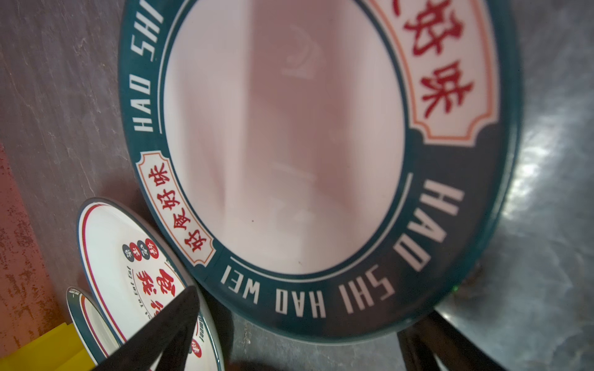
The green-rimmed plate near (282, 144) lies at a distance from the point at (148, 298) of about 23 cm.
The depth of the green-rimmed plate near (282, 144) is 10 cm.
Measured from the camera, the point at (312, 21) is 8 cm away.
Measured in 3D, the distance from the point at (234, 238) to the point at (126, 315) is 22 cm.
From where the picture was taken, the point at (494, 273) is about 8 cm away.
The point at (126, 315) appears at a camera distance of 24 cm.
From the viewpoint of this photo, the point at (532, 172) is 7 cm away.
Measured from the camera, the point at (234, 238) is 13 cm away.
